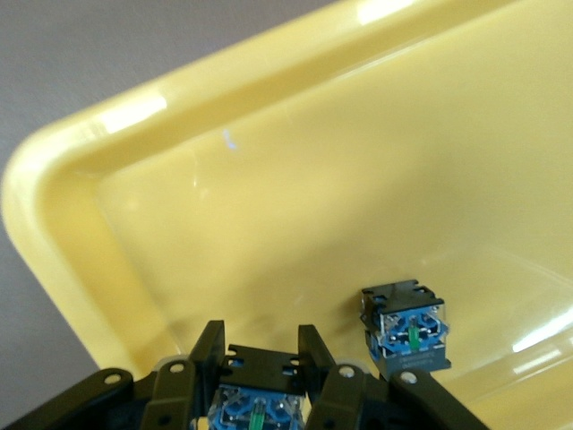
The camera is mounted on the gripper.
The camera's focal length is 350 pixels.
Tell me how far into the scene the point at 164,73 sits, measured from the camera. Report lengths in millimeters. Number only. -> 155
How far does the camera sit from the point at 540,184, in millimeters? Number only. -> 194
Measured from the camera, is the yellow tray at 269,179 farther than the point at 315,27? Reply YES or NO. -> YES
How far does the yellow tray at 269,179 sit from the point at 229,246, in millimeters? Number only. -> 40
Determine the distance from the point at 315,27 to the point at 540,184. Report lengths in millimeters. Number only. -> 154
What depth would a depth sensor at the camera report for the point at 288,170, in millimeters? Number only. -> 173
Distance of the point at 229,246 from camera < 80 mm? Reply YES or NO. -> NO
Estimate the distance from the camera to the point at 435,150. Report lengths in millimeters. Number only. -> 181
